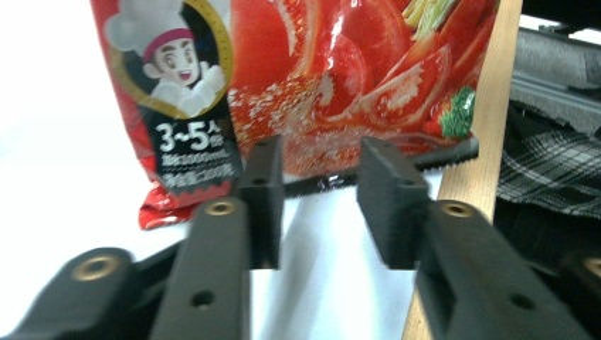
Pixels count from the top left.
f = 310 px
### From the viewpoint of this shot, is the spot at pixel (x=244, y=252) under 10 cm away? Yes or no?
yes

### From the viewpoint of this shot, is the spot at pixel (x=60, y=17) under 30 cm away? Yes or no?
yes

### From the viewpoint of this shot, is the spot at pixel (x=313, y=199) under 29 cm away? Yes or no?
yes

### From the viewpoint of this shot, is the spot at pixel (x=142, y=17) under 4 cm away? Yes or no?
no

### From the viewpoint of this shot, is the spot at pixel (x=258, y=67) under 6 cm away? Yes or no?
no

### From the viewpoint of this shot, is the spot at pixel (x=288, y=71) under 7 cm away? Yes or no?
no

